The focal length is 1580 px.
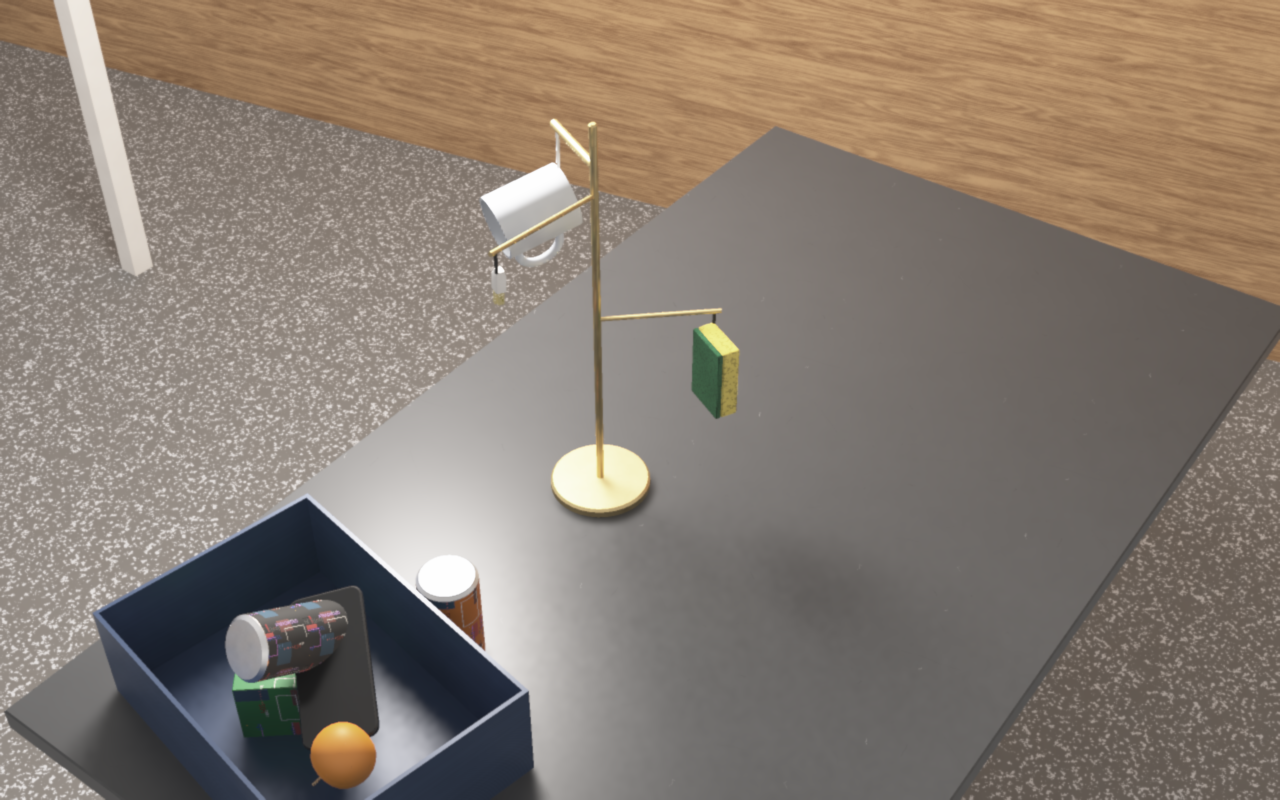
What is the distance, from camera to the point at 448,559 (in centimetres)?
166.5

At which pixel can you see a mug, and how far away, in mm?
(530,210), 1715 mm

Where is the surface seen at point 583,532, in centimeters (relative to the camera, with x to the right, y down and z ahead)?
(-6.7, 15.6, 186.9)

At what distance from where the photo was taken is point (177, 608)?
1684mm

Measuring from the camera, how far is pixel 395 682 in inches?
66.53

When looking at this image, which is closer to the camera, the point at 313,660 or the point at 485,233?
the point at 313,660

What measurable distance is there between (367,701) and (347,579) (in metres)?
0.251

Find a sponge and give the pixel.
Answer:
(715, 370)

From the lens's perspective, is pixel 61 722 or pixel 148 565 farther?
pixel 148 565

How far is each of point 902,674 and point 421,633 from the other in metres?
0.516

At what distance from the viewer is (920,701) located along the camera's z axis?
1.674 metres

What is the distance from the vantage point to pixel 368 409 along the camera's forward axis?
3.368 m

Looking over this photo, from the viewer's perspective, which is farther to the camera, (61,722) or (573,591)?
(573,591)

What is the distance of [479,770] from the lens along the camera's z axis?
5.048 feet

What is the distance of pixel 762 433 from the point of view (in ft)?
6.579

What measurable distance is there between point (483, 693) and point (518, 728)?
74 millimetres

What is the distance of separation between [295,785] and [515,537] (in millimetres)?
407

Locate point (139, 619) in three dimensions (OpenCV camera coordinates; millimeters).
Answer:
(-523, 229, 1653)

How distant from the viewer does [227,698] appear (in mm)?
1673
